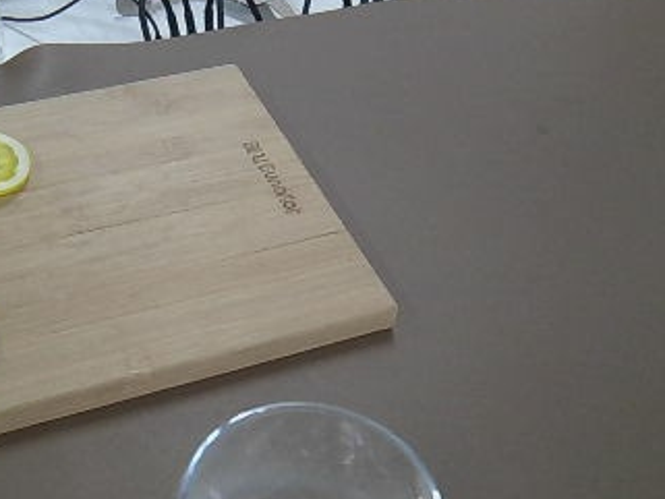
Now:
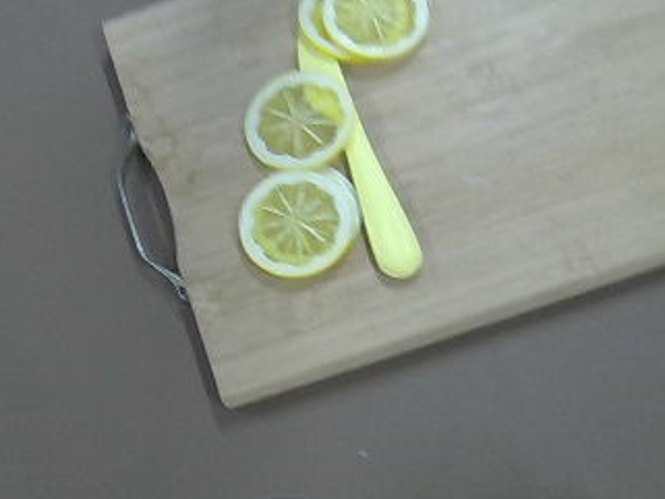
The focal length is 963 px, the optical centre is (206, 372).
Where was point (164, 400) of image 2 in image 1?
out of view
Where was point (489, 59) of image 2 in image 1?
[79, 204]
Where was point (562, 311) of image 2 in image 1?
[126, 412]
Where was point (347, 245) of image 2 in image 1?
out of view
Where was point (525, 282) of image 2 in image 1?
[85, 377]
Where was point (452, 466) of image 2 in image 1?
out of view
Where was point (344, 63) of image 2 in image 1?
out of view
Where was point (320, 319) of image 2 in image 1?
out of view
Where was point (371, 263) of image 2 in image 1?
out of view
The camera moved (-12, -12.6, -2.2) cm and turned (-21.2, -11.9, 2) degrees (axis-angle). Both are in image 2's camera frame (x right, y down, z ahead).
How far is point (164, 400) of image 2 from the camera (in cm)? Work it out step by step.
In image 1: out of view, so can't triangulate
Estimated depth ~ 49.5 cm
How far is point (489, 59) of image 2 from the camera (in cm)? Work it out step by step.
In image 1: (79, 204)
Lens distortion: small
Corrected for the turn = (79, 204) rotated by (21.2, 11.9, -2) degrees = (265, -205)
Parallax in y = -205 - 59 = -264 px
Pixels from centre = -205 - 372 = -577 px
Depth = (focal length * move down - pixels from centre * move ahead) / parallax = (963 * (-12.6) - (-577) * (-2.2)) / (-264) = (-12133.8 - 1269.4) / (-264) = -13403.2 / (-264) = 50.8 cm
